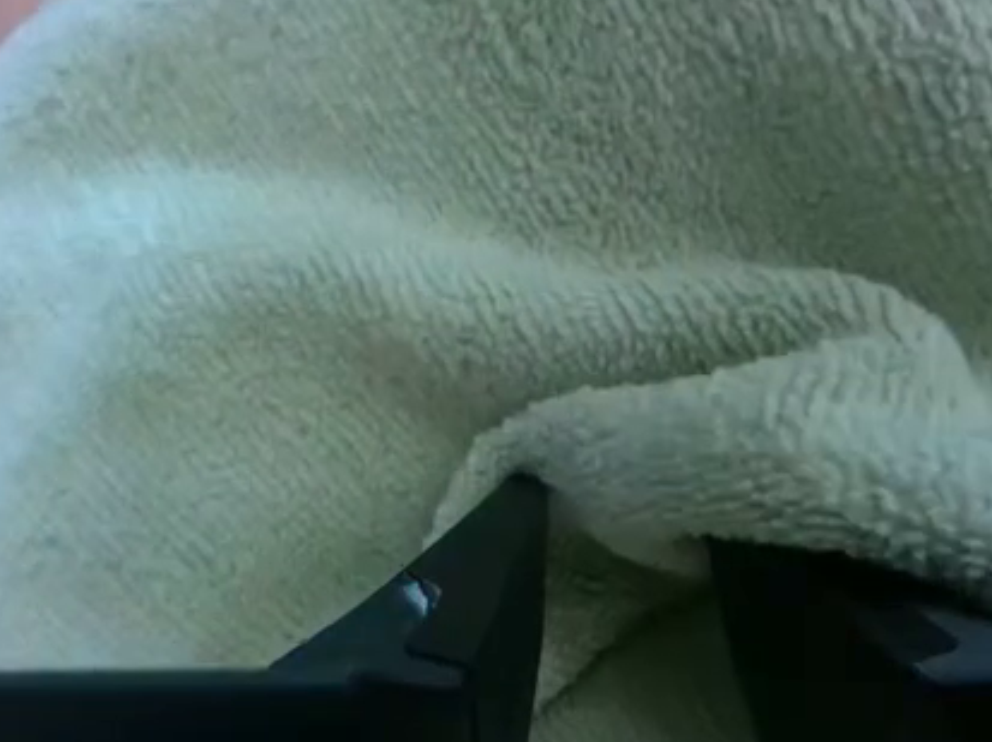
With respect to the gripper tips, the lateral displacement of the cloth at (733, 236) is 1.1 centimeters right.
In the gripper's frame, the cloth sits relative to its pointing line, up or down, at 3.7 centimeters up.
